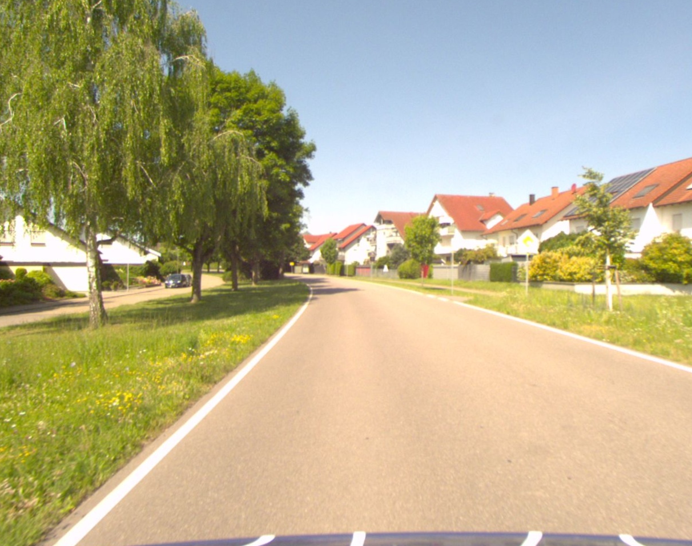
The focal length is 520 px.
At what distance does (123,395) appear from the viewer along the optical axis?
23.2 ft

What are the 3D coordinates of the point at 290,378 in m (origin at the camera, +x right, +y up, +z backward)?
(-0.83, -1.63, -8.05)

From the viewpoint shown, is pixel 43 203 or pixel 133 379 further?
pixel 43 203

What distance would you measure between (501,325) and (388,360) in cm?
574

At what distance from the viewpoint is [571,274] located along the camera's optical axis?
30.5 meters

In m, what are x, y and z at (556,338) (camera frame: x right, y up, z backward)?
(4.67, -1.45, -11.31)

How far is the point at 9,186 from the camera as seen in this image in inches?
613

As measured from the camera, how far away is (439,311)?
60.4 feet

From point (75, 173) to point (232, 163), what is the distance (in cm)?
533

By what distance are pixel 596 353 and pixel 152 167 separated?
47.2 feet

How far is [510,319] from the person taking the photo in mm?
15429

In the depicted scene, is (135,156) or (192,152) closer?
(135,156)

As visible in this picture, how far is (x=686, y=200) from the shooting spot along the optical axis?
35375 mm

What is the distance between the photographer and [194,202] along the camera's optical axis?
18330mm

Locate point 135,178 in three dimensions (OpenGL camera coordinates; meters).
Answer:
(-6.29, 2.81, -15.76)

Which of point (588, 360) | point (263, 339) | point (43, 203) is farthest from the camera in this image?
point (43, 203)

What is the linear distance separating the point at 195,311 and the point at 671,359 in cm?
1964

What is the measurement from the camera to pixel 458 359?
917 cm

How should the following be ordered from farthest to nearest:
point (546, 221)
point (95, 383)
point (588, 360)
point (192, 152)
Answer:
point (546, 221) > point (192, 152) > point (588, 360) > point (95, 383)

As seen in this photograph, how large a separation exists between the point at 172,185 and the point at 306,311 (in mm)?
6943

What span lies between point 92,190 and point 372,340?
9414 mm

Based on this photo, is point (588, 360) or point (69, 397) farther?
point (588, 360)

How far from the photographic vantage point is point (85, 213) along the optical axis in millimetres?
16659
